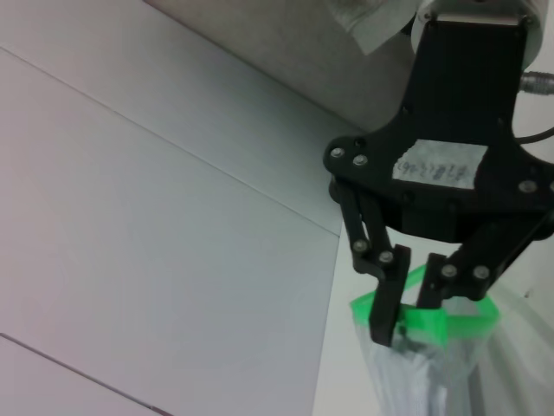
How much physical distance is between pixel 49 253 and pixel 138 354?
149 millimetres

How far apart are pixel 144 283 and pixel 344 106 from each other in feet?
2.01

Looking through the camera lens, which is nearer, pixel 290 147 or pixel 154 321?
pixel 154 321

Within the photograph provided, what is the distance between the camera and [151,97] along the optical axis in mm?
829

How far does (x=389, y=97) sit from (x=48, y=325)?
2.480 ft

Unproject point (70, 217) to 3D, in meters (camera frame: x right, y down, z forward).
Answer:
(-0.237, 0.008, 0.627)

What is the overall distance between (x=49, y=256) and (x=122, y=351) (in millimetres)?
133

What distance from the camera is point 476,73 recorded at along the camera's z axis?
213 millimetres

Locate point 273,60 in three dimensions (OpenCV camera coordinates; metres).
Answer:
(0.005, -0.292, 1.028)

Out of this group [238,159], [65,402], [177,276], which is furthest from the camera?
[238,159]

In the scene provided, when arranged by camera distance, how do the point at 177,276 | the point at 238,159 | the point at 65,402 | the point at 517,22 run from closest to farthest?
the point at 517,22
the point at 65,402
the point at 177,276
the point at 238,159

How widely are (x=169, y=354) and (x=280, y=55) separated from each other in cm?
64.3

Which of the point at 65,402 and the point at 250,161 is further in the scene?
the point at 250,161

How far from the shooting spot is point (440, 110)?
0.21 m

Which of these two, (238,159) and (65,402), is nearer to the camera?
(65,402)

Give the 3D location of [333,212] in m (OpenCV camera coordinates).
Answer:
(0.106, 0.004, 0.892)

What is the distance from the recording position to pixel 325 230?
0.85 m

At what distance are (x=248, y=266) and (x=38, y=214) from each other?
0.27m

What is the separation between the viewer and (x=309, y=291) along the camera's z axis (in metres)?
0.75

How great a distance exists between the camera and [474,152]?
19.4 cm

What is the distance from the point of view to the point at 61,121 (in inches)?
27.82

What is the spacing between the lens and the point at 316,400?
0.62 metres

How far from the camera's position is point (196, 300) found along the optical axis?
2.112 ft
